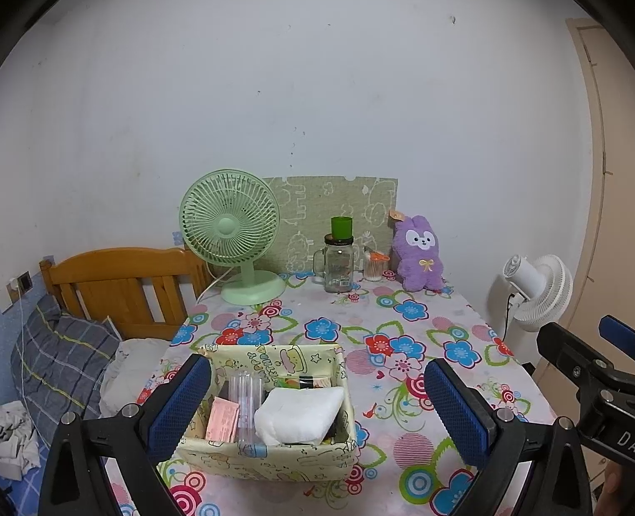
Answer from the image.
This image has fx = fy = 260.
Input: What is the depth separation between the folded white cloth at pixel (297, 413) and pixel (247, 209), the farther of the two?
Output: Just about 277mm.
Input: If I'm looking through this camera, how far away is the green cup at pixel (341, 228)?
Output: 605mm, roughly.
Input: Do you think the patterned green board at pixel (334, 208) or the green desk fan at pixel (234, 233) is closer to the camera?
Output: That's the green desk fan.
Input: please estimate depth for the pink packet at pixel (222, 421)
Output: Close to 245mm.
